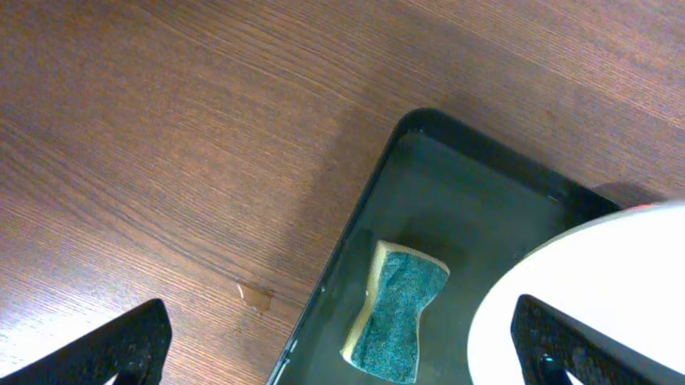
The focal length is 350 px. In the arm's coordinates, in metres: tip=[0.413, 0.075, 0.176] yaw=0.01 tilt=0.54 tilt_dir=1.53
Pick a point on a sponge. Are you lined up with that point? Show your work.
Sponge: pixel (408, 276)
Going straight down, the gripper lands at: (334, 255)
Error right in the picture: about 0.053 m
Error up in the picture: about -0.014 m
Picture right, in the arm's axes = (cos(yaw), sin(yaw)) = (cos(0.01), sin(0.01)) = (1.000, 0.010)
Picture up, in the arm's axes = (-sin(yaw), cos(yaw)) = (-0.010, 1.000)
Move = error right * picture right + error up * picture up = 0.053 * (1.000, 0.010) + (-0.014) * (-0.010, 1.000) = (0.053, -0.013) m
Target = tip + move = (0.413, 0.075) + (0.053, -0.013) = (0.466, 0.062) m
Distance to move = sqrt(0.053^2 + (-0.013)^2) = 0.055 m
Lined up (within 0.02 m)? 0.055 >= 0.02, so no
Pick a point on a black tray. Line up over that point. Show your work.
Black tray: pixel (462, 201)
Going straight down, the gripper lands at: (334, 255)
Error right in the picture: about 0.104 m
Error up in the picture: about 0.043 m
Picture right, in the arm's axes = (cos(yaw), sin(yaw)) = (cos(0.01), sin(0.01)) = (1.000, 0.010)
Picture up, in the arm's axes = (-sin(yaw), cos(yaw)) = (-0.010, 1.000)
Move = error right * picture right + error up * picture up = 0.104 * (1.000, 0.010) + 0.043 * (-0.010, 1.000) = (0.104, 0.044) m
Target = tip + move = (0.413, 0.075) + (0.104, 0.044) = (0.517, 0.119) m
Distance to move = sqrt(0.104^2 + 0.044^2) = 0.113 m
Lined up already (within 0.02 m)? 0.113 >= 0.02, so no
